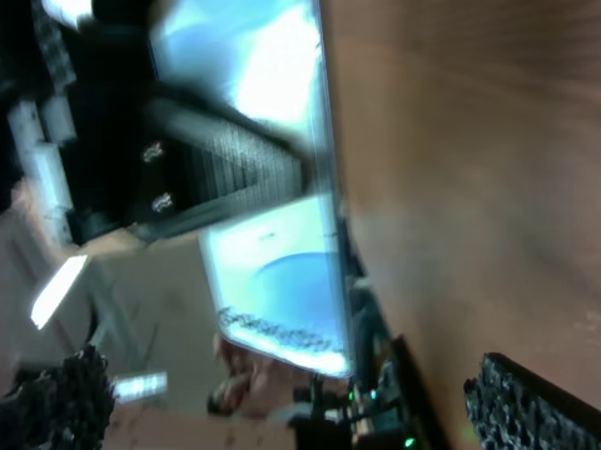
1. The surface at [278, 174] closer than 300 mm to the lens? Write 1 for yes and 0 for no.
1
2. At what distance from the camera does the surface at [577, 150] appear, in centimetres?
14.3 cm
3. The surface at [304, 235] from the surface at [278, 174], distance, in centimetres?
2.7 cm
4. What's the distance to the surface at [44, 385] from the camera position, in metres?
0.071 m
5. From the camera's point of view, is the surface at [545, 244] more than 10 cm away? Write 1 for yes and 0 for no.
1
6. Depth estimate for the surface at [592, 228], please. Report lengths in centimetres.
14.3 cm
